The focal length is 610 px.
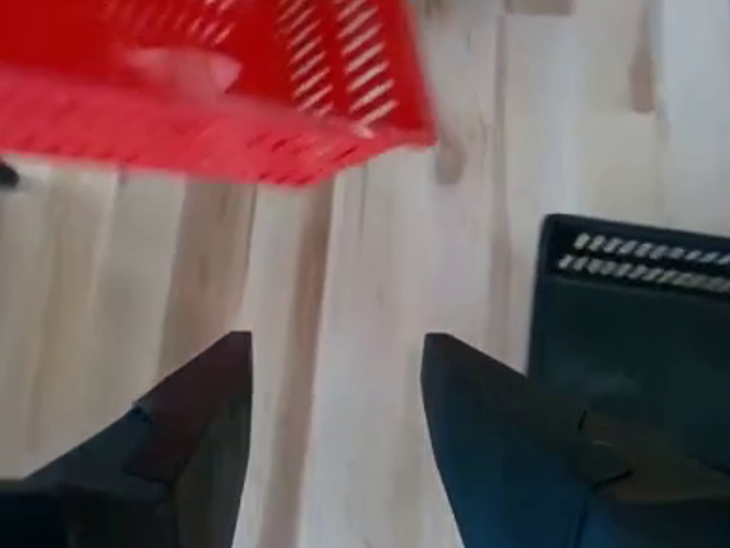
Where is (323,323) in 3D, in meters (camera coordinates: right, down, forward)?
(-0.023, 0.027, 0.329)

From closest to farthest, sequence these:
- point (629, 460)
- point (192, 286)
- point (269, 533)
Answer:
point (629, 460), point (269, 533), point (192, 286)

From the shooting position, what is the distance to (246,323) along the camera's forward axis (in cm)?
33.0

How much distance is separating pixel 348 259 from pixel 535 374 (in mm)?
112

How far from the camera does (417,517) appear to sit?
1.005ft

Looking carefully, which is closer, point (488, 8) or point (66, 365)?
point (66, 365)

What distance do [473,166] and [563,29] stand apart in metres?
0.103

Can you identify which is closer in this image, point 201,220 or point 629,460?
point 629,460

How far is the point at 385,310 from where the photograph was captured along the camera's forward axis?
33.1 centimetres

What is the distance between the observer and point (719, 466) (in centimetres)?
31.0

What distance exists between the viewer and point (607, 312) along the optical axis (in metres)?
0.327

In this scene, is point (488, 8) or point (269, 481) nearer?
point (269, 481)

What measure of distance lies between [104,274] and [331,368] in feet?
0.466

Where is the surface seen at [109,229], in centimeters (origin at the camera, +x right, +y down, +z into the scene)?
(-15.1, -2.6, 34.4)

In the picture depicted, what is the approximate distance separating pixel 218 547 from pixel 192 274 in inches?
10.82

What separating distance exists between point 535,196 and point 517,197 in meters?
0.010

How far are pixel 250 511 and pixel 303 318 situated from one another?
103 millimetres

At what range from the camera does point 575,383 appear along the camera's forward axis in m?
0.320

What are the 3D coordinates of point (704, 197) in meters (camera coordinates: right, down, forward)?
(0.179, -0.041, 0.344)

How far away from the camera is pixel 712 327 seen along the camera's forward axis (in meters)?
0.325

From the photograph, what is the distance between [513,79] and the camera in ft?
1.187

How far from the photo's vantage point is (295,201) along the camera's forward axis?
1.136 ft

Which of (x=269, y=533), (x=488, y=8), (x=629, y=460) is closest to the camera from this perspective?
(x=629, y=460)
